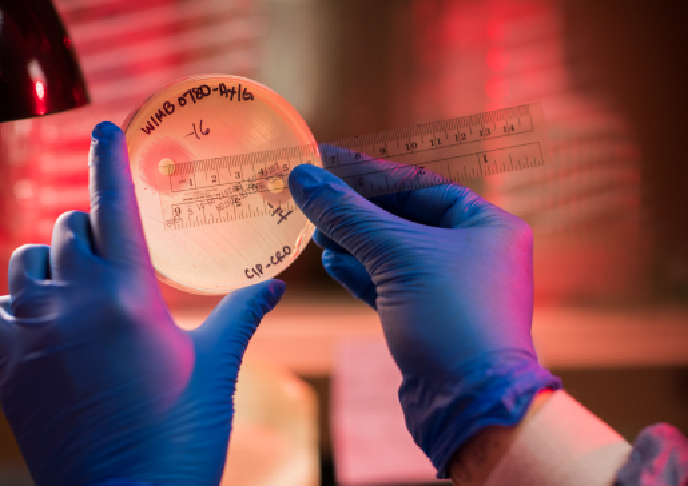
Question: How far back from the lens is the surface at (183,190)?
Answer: 0.259 meters

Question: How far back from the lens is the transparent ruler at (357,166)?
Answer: 0.269 meters

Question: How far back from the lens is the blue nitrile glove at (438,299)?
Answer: 0.232 meters

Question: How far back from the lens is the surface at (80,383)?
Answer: 0.214 meters

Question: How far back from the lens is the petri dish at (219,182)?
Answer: 0.260 meters

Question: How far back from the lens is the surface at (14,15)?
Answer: 0.212 meters

